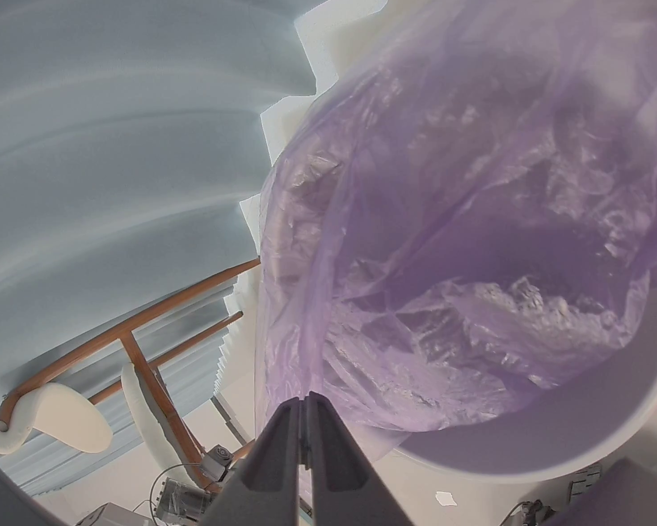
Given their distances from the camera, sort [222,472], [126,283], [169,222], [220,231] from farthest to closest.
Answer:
1. [220,231]
2. [169,222]
3. [126,283]
4. [222,472]

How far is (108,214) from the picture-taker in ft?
0.75

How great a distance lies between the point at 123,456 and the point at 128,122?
3.60 meters

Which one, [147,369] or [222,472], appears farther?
[147,369]

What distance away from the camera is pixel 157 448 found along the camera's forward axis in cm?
24.7

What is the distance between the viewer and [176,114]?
28.1cm

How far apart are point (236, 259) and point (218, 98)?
34.3 cm

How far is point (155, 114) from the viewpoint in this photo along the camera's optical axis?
0.26 metres

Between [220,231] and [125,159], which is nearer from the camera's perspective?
[125,159]

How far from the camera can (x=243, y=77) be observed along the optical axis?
0.760 feet

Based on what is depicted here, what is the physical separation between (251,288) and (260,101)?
53.3cm

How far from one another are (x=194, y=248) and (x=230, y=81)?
33.3 cm

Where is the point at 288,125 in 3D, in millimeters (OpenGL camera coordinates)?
(-71, 256, -395)

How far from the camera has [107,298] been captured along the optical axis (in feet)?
1.02

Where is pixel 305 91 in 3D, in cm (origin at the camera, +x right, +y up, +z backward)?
(-2.9, 25.0, -29.7)

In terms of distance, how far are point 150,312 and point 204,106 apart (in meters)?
0.40

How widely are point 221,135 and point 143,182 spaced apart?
15.1 centimetres

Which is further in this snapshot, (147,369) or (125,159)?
(147,369)

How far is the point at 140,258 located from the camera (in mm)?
364

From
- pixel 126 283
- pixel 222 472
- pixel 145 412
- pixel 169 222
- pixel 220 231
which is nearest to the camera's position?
pixel 222 472

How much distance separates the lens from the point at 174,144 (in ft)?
0.94

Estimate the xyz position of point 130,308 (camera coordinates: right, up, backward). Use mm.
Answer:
(-373, -79, -340)

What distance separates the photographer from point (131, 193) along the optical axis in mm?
249
